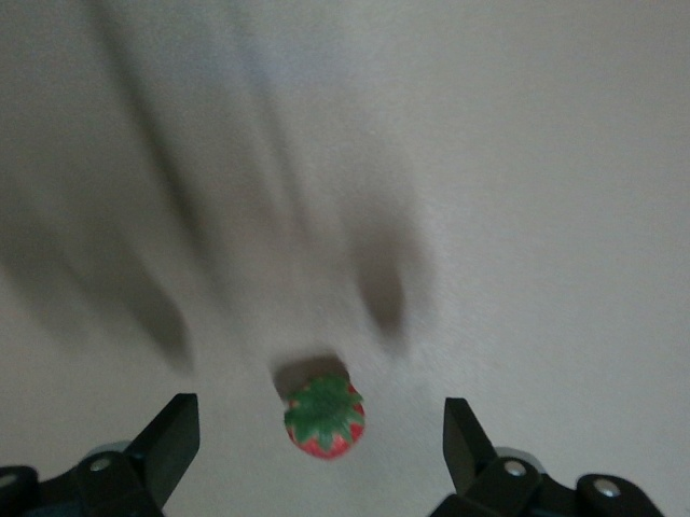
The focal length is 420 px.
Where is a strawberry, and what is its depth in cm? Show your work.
Location: (325, 415)
Edge pixels: (295, 442), (357, 392)
Span in pixels = sqrt((357 - 295)^2 + (442 - 392)^2) = 80 px
Real span: about 3.1 cm
Depth = focal length * real span / span in pixels = 420 * 3.1 / 80 = 16.3 cm
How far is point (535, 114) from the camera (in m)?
0.153
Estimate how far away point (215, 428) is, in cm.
17.9
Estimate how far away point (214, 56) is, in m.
0.136
